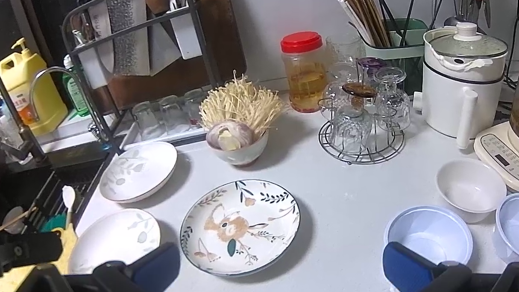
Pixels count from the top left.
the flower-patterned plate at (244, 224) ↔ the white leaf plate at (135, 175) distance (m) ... 0.31
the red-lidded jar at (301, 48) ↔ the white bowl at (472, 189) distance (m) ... 0.44
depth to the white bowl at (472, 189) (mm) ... 458
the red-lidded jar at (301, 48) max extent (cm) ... 18
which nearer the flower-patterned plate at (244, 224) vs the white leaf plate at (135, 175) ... flower-patterned plate
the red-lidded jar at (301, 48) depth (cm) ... 64
